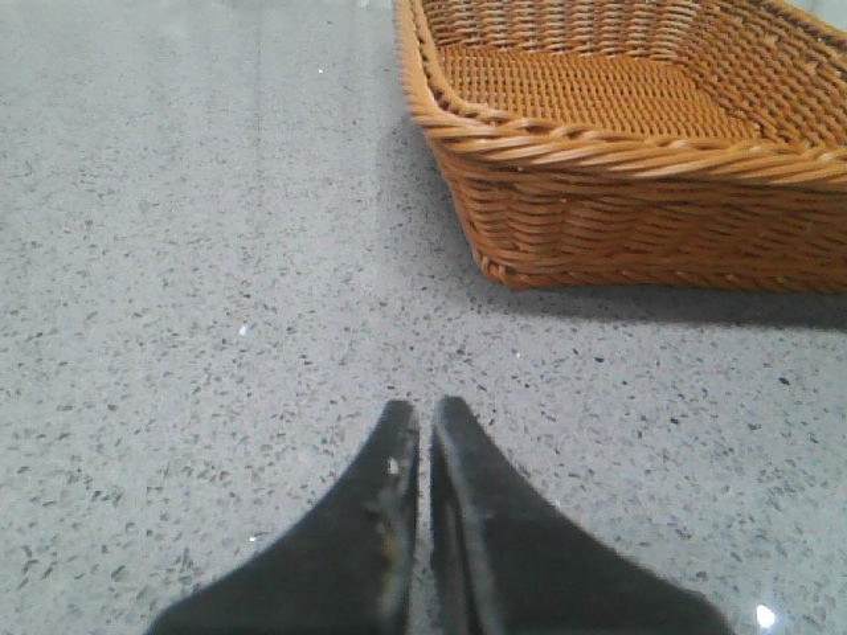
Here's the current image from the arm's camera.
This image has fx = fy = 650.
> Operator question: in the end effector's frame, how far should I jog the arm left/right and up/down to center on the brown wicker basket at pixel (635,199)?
2.5 inches right and 1.2 inches up
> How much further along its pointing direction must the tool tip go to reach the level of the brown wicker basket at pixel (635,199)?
3.6 inches
